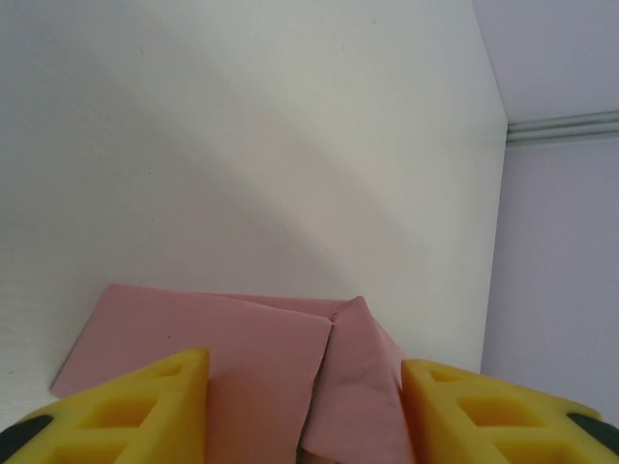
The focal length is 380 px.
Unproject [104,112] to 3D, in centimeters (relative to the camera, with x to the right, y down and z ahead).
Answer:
(-7.4, -4.4, 13.8)

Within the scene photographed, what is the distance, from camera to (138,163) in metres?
0.149

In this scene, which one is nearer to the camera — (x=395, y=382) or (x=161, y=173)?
(x=395, y=382)

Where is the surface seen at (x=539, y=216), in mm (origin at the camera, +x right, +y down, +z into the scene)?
(424, -29, 684)

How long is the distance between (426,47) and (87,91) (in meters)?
0.349

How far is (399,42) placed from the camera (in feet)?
1.091

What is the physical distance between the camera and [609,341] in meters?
0.565

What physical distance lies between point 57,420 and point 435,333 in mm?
429

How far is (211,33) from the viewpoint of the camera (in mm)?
174

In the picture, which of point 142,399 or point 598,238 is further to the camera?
point 598,238

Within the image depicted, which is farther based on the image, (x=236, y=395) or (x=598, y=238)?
(x=598, y=238)

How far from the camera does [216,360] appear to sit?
10.0 centimetres

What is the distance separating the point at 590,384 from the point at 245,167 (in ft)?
2.099

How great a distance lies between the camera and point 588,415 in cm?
6.4

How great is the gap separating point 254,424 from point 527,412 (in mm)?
56

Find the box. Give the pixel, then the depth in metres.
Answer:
(242,358), 0.098 metres

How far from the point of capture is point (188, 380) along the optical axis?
0.076 m

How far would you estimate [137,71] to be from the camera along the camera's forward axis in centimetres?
14.7
